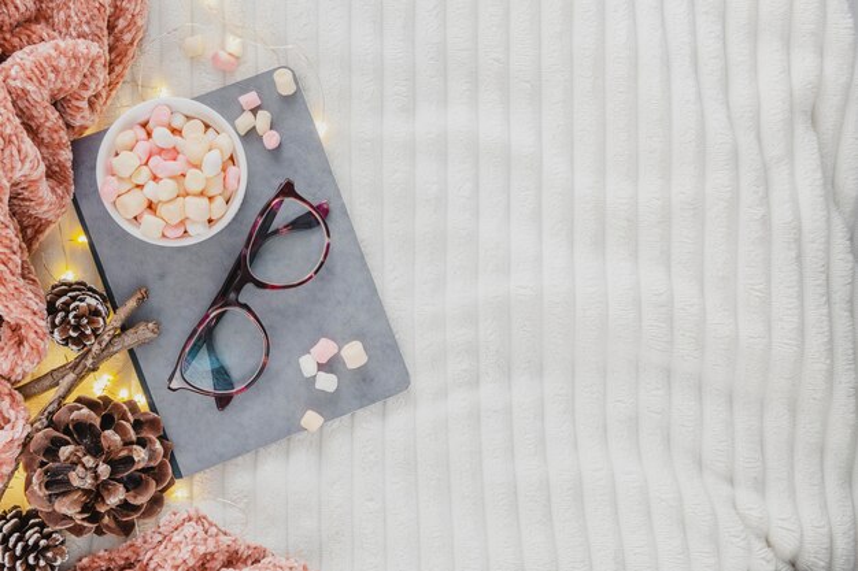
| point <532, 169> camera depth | 0.748 meters |
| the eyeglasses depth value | 0.736 meters |
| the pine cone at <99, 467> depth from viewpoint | 0.683 meters |
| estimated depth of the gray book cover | 0.740 meters |
